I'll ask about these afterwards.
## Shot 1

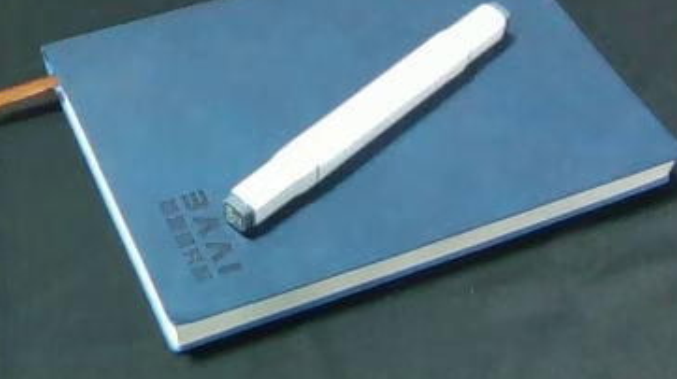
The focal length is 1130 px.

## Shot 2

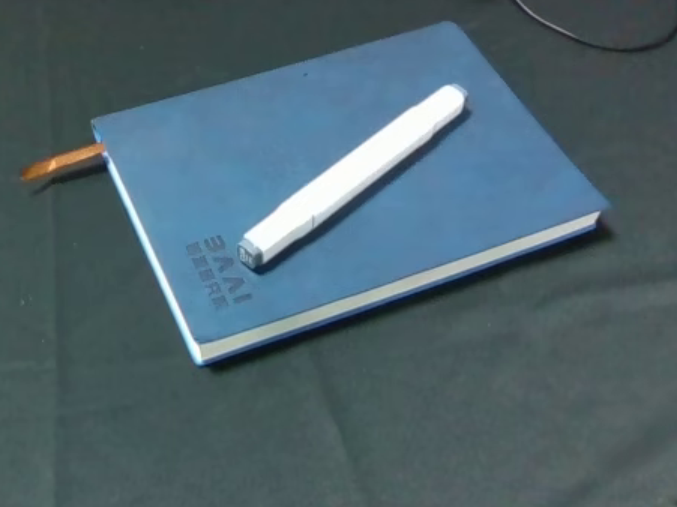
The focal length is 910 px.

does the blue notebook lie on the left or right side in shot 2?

Left.

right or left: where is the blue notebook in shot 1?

Left.

